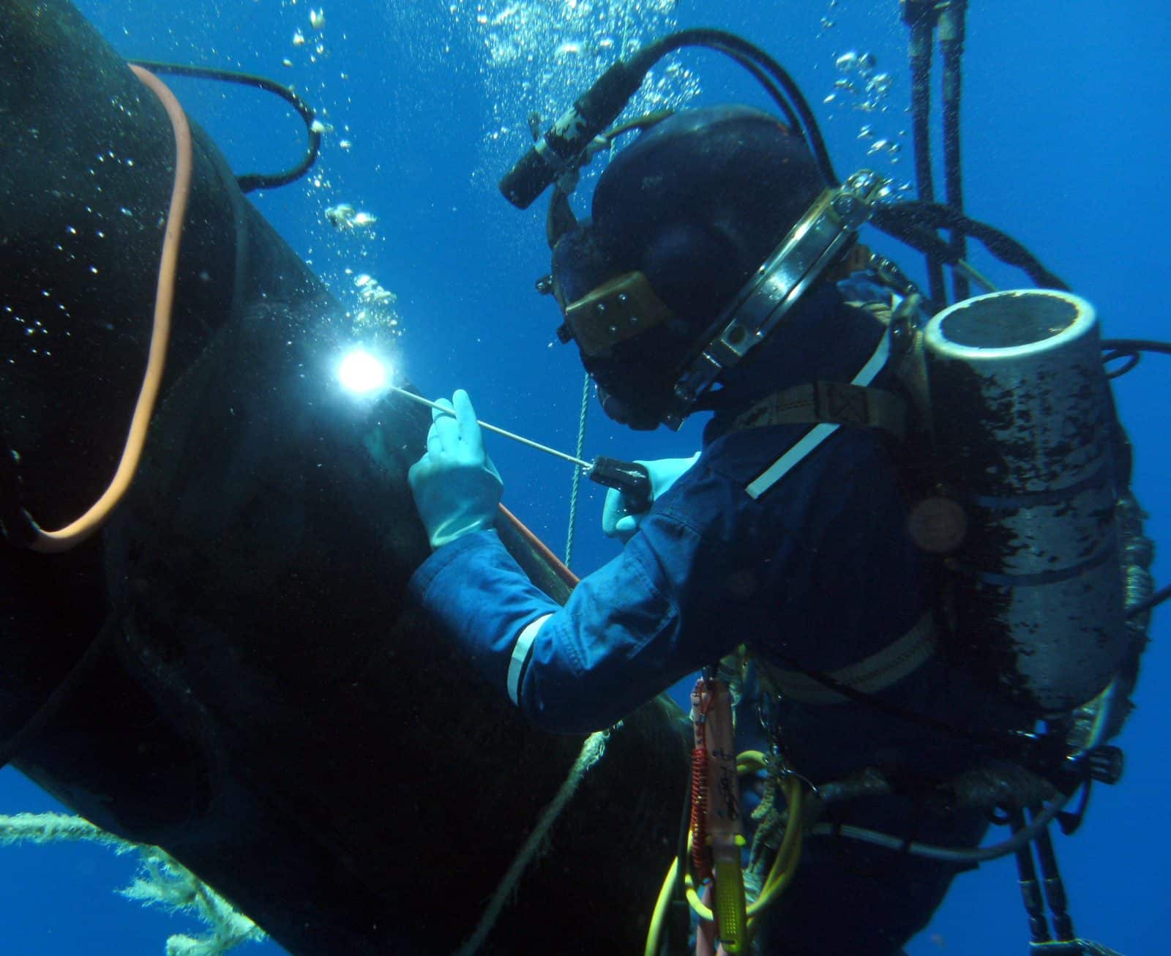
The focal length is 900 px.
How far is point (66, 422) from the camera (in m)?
0.686
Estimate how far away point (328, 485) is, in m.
0.879
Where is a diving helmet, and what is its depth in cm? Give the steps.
Location: (675, 249)
Opposite edges: (595, 380), (761, 113)
Span in pixels = sqrt((761 - 595)**2 + (380 - 113)**2) = 314 px
Actual span ~ 32.6 cm
Depth = focal length * actual span / span in pixels = 900 * 32.6 / 314 = 93.4 cm
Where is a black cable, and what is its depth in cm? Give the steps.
Location: (757, 58)
Opposite edges: (670, 34), (839, 179)
Span in pixels = sqrt((839 - 670)**2 + (179 - 34)**2) = 223 px
Actual span ~ 27.6 cm
Depth = focal length * actual span / span in pixels = 900 * 27.6 / 223 = 111.4 cm
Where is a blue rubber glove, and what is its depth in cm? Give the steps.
Location: (454, 474)
Opposite edges: (454, 540), (457, 389)
Span in pixels = sqrt((457 - 454)**2 + (540 - 389)**2) = 151 px
Actual span ~ 17.4 cm
Depth = focal length * actual span / span in pixels = 900 * 17.4 / 151 = 103.7 cm
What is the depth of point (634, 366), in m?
0.990
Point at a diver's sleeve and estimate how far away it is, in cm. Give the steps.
Location: (571, 637)
Opposite edges: (413, 593), (708, 649)
Span in pixels = sqrt((708 - 413)**2 + (649 - 593)**2) = 300 px
Actual span ~ 30.3 cm
Depth = focal length * actual span / span in pixels = 900 * 30.3 / 300 = 90.9 cm
